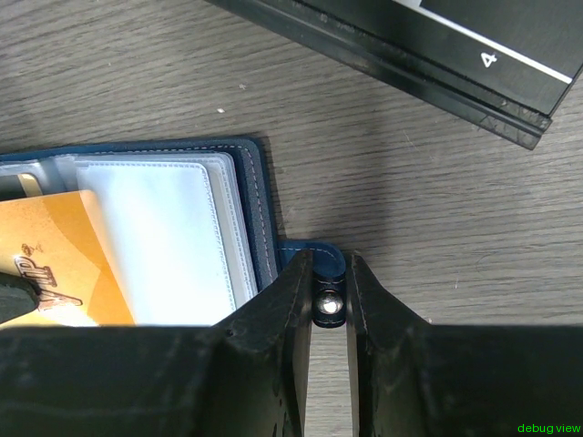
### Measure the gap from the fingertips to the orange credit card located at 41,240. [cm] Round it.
11

